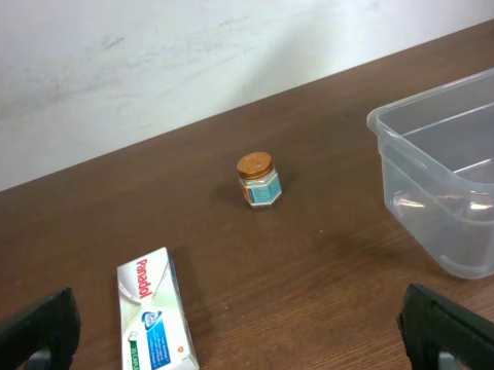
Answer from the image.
The lateral offset of the box @ [473, 137] from the gripper fingertips is 22.7 centimetres right.
For the jaws to reach the small white carton @ [155, 339], they need to travel 6.4 centimetres left, 14.0 centimetres down and 10.1 centimetres forward.
Right now, the gold lid @ [254, 164] is 27.9 centimetres from the gripper tips.
Along the camera's viewing axis, the box @ [473, 137] is 32.5 centimetres out.
